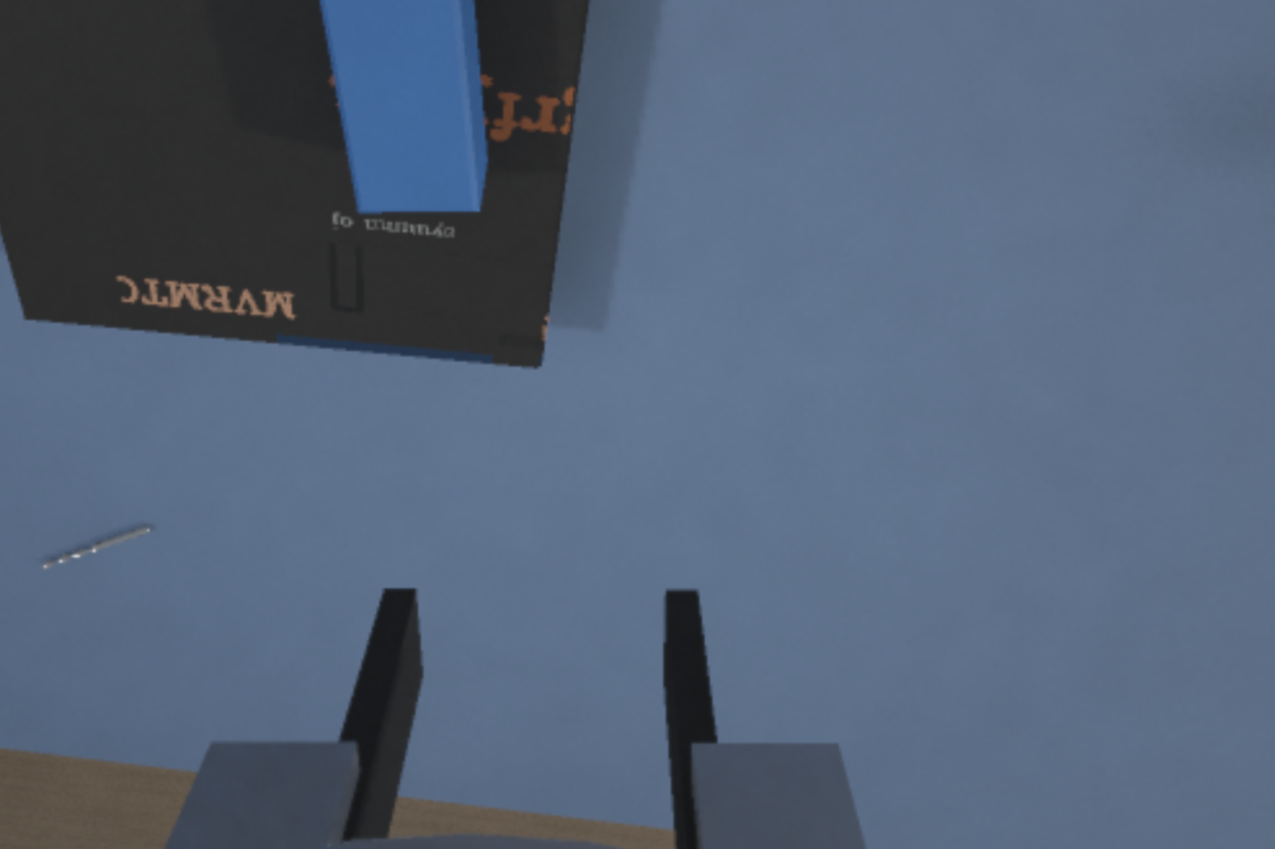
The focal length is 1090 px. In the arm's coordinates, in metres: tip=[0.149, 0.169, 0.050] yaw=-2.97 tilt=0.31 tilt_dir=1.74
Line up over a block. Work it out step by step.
Block: at (396, 1)
Where the gripper would land: (570, 63)
Offset right in the image ≈ -0.033 m
Offset up in the image ≈ 0.026 m
Image right, in the arm's axes = (cos(yaw), sin(yaw)) = (cos(-2.97), sin(-2.97)) = (-0.985, -0.171)
Image up, in the arm's axes = (-sin(yaw), cos(yaw)) = (0.171, -0.985)
Move = offset right · image right + offset up · image up = -0.033 · (-0.985, -0.171) + 0.026 · (0.171, -0.985) = (0.037, -0.020) m
Goal = tip + move = (0.149, 0.169) + (0.037, -0.020) = (0.186, 0.149) m
Distance to move = √(0.037² + (-0.020)²) = 0.042 m
Lined up to begin with (within 0.02 m)? 0.042 ≥ 0.02, so no
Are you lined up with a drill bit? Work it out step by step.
Drill bit: at (101, 545)
Where the gripper would land: (570, 63)
Offset right in the image ≈ -0.175 m
Offset up in the image ≈ -0.204 m
Image right, in the arm's axes = (cos(yaw), sin(yaw)) = (cos(-2.97), sin(-2.97)) = (-0.985, -0.171)
Image up, in the arm's axes = (-sin(yaw), cos(yaw)) = (0.171, -0.985)
Move = offset right · image right + offset up · image up = -0.175 · (-0.985, -0.171) + (-0.204) · (0.171, -0.985) = (0.137, 0.231) m
Goal = tip + move = (0.149, 0.169) + (0.137, 0.231) = (0.286, 0.400) m
Distance to move = √(0.137² + 0.231²) = 0.269 m
Lined up (within 0.02 m)? 0.269 ≥ 0.02, so no
